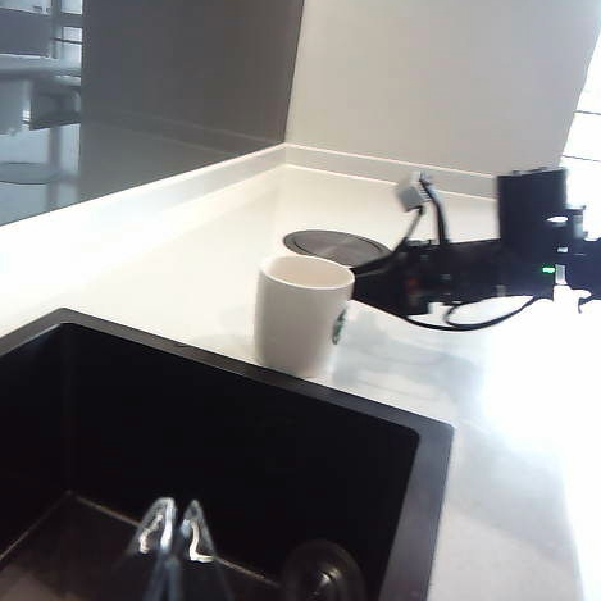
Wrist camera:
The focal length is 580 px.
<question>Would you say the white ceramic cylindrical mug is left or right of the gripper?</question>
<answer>Right, that's it.</answer>
